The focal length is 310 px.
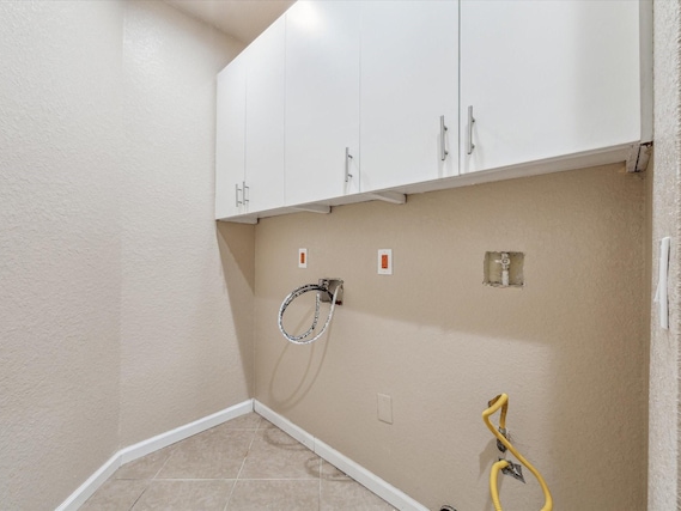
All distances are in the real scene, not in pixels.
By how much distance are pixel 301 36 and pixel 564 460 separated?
1913mm

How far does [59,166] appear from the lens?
1275mm

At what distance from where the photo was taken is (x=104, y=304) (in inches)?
58.7

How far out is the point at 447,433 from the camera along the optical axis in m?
1.23

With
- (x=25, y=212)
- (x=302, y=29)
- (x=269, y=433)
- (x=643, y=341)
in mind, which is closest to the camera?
(x=643, y=341)

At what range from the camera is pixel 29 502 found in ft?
3.69

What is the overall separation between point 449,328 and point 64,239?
1682 millimetres

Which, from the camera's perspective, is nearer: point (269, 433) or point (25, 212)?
point (25, 212)

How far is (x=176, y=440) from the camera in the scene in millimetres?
1794

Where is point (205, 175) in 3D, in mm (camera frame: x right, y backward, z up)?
(-877, -1937, 516)

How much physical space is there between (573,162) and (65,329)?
6.54 feet

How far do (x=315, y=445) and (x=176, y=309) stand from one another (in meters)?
1.13

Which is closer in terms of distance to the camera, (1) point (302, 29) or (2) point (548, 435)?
(2) point (548, 435)

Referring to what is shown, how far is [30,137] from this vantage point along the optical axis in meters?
1.17

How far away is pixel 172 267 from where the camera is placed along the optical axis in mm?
1796

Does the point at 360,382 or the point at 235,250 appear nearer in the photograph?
the point at 360,382

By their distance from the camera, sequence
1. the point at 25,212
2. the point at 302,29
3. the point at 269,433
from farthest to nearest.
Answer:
the point at 269,433 → the point at 302,29 → the point at 25,212

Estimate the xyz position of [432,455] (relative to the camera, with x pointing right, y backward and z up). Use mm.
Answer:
(371, -1268, -815)

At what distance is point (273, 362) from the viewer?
6.71 feet

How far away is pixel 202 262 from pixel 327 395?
3.66 ft

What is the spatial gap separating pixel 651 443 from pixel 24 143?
6.93 ft

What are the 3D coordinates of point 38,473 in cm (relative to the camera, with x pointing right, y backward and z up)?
(-121, -117, -87)

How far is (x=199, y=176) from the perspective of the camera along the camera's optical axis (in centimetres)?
191
